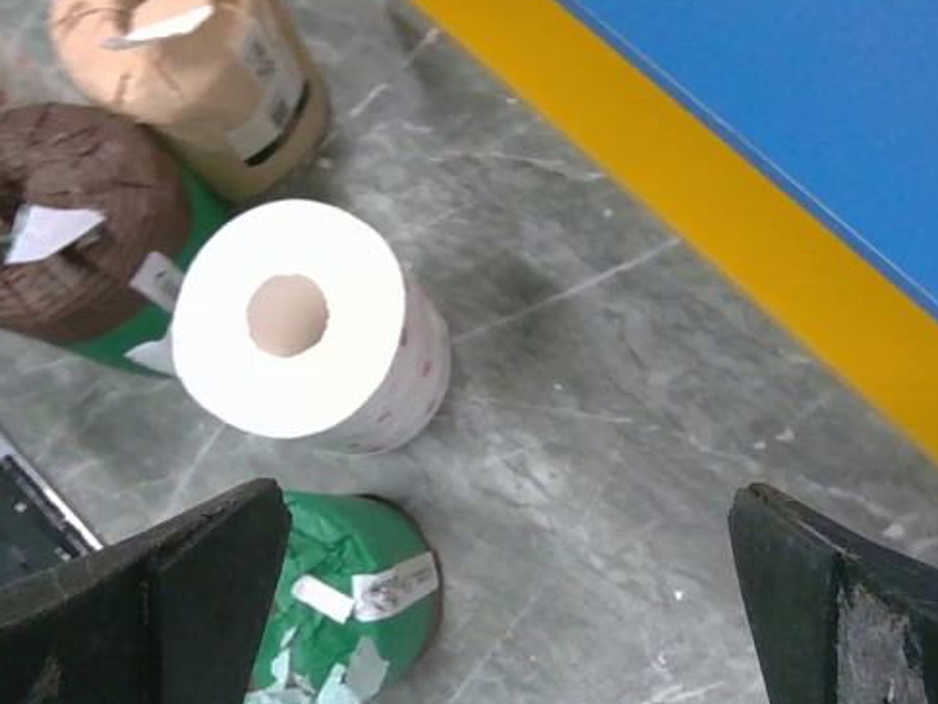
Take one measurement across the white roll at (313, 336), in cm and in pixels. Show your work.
Physical span: about 10.4 cm
Endpoints: (291, 437), (341, 211)
Span in pixels = sqrt((341 - 291)^2 + (437 - 211)^2) = 231 px
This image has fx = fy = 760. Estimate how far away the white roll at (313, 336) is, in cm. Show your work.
Depth = focal length * physical span / span in pixels = 760 * 10.4 / 231 = 34.2 cm
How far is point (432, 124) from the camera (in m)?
0.467
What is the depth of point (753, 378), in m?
0.432
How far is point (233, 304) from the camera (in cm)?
34.0
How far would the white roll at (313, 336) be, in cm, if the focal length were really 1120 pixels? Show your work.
Depth = focal length * physical span / span in pixels = 1120 * 10.4 / 231 = 50.4 cm
